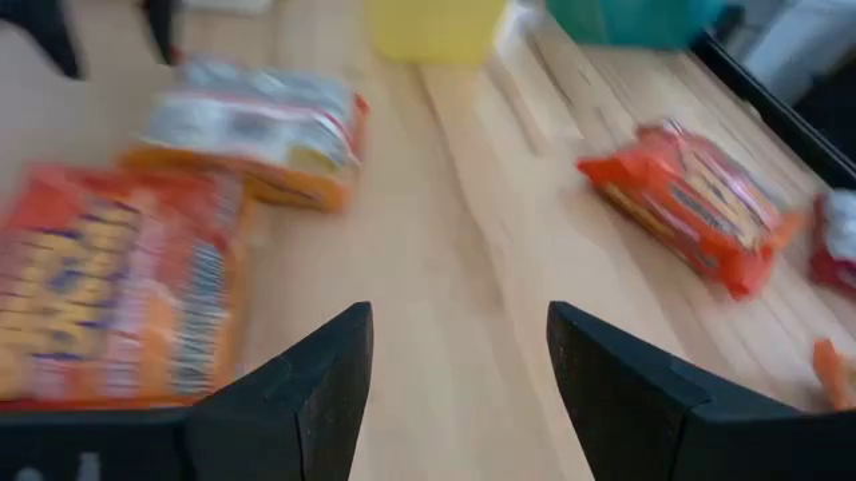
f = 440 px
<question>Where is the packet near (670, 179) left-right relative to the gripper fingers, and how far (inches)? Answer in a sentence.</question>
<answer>I need to move sideways to line up with the packet near (670, 179), and the move is 6 in right.</answer>
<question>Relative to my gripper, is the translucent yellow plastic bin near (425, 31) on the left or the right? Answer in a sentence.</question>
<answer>Relative to the gripper, the translucent yellow plastic bin near (425, 31) is on the left.</answer>
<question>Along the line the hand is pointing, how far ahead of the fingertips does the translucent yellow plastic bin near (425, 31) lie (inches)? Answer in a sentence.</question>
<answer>The translucent yellow plastic bin near (425, 31) lies ahead of the gripper tips, along the gripper axis, by 13 in.</answer>
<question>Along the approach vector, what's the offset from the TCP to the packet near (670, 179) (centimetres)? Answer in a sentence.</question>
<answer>Moving straight along its axis, the tool tip reaches the level of the packet near (670, 179) after 21 cm.</answer>
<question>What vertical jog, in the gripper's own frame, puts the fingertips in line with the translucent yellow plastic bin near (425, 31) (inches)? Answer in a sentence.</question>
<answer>For the arm to point straight at the translucent yellow plastic bin near (425, 31), its up/down shift in gripper coordinates is 4 in up.</answer>
